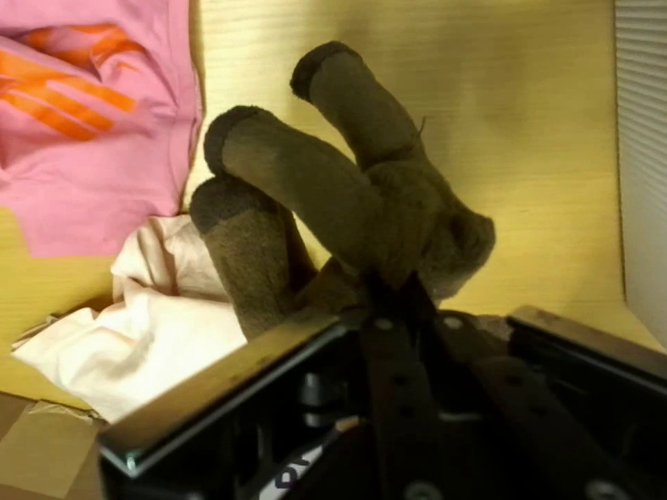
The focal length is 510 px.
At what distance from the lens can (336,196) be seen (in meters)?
0.147

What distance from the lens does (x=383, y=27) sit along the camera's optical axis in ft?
1.091

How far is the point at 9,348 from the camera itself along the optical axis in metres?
0.430

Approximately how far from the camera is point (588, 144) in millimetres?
369

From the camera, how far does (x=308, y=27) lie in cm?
33.1

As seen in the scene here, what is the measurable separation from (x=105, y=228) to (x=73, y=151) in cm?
6.5

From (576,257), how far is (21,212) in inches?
16.81

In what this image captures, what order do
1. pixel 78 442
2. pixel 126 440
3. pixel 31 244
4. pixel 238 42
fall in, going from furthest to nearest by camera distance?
pixel 78 442, pixel 31 244, pixel 238 42, pixel 126 440

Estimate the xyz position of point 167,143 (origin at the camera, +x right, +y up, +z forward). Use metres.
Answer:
(-0.113, 0.072, 0.341)

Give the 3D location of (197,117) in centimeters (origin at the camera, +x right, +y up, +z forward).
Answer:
(-9.3, 9.1, 34.2)

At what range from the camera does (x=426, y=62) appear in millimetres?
343

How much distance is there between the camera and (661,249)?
1.119 ft

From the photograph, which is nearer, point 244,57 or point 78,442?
point 244,57

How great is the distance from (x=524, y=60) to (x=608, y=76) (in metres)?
0.057

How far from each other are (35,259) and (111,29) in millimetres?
195

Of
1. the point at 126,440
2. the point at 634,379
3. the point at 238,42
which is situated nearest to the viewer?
the point at 126,440

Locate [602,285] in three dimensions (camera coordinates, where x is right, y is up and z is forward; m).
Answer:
(0.213, -0.028, 0.420)

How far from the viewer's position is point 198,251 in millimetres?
359

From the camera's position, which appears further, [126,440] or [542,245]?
[542,245]

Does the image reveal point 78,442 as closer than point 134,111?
No

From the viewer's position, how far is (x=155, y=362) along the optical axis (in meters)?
0.355

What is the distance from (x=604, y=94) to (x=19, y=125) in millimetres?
397

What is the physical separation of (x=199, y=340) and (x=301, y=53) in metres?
0.207
